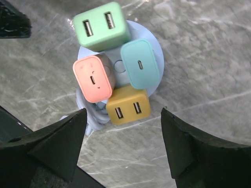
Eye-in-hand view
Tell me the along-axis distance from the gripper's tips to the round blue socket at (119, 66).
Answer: About 4.8 centimetres.
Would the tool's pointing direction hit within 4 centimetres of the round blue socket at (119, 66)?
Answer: yes
